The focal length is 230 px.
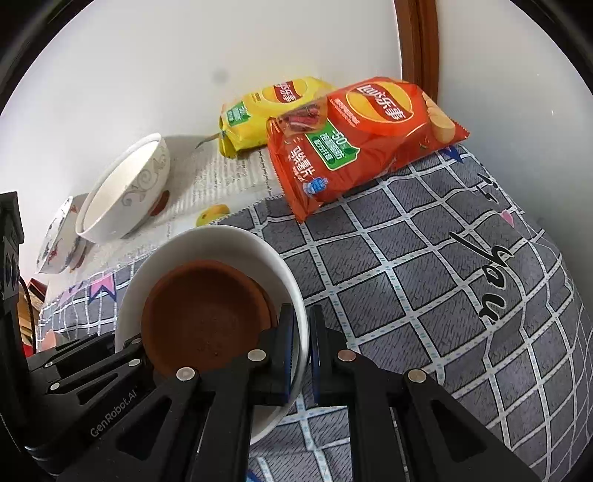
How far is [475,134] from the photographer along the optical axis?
0.880 feet

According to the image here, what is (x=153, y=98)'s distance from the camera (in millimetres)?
249

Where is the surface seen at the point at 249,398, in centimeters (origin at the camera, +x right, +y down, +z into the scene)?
(-1.6, 4.5, 5.9)

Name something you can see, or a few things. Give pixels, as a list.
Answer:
- patterned bowl (59, 237)

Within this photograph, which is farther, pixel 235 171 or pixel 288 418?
pixel 235 171

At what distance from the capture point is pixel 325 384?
2.62 inches

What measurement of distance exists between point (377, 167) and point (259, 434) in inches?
7.55

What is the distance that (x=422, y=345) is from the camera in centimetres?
11.6

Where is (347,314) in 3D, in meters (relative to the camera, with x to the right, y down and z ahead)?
(0.031, 0.042, 0.147)

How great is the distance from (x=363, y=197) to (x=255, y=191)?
109mm

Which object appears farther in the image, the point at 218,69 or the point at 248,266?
the point at 218,69

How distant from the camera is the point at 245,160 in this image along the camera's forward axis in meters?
0.269

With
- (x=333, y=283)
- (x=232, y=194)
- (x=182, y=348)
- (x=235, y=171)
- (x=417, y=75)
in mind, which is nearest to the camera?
(x=182, y=348)

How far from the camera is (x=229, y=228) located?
0.406 ft

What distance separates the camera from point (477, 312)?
111 millimetres

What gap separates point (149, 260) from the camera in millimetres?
124

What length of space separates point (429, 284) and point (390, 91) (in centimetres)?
18.0

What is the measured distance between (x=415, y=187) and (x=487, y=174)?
0.318ft
